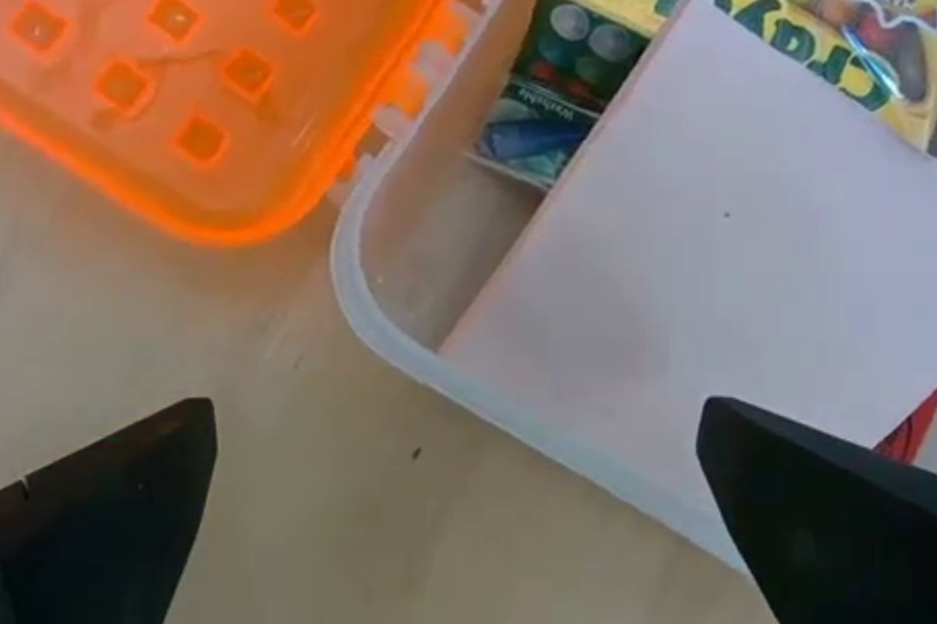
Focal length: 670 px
(1) Scanning the photo from its right edge to its left, does the centre come after or before the lid located at <190, 64>?
Solution: Before
(2) Suppose the right side of the image were blacked out. Would the part of the yellow-green crayon box located at <863, 7> be hidden?
Solution: Yes
